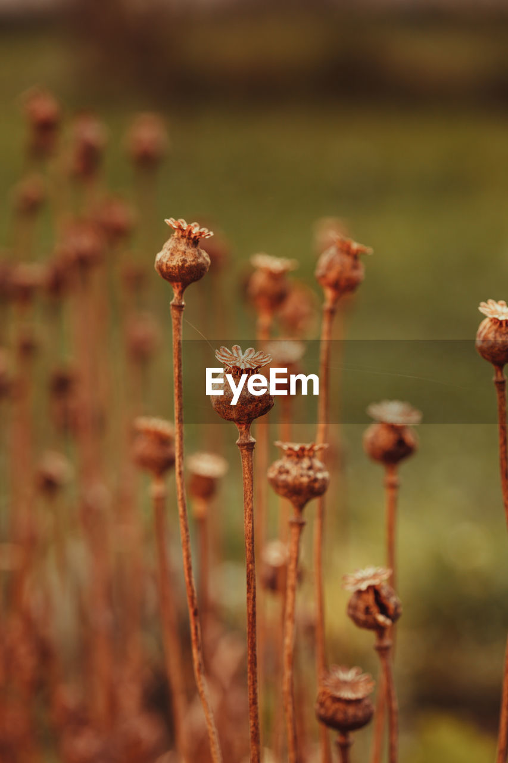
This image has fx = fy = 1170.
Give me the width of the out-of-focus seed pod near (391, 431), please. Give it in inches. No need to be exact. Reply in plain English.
About 1 inch.
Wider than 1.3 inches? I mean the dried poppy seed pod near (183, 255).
No
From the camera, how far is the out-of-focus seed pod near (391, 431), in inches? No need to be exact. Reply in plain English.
It's roughly 21 inches from the lens.
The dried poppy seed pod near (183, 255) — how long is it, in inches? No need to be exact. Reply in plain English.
It measures roughly 1 inch.
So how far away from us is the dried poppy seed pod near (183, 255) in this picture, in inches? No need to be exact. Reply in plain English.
The camera is 18 inches from the dried poppy seed pod near (183, 255).
